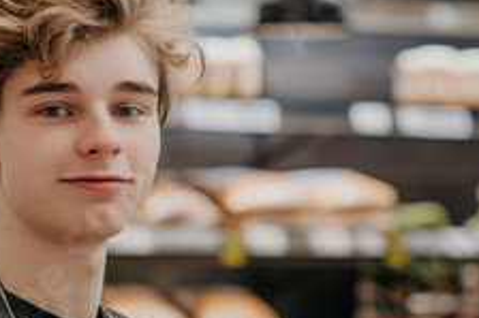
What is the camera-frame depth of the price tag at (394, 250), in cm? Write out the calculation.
Edge pixels: (396, 230), (396, 270)
Real size parallel to the image plane ~ 14.9 cm
Size in the image = 270 - 230 = 40 px
Focal length ~ 1180 px
Depth = focal length * real size / size in the image = 1180 * 14.9 / 40 = 439.6 cm
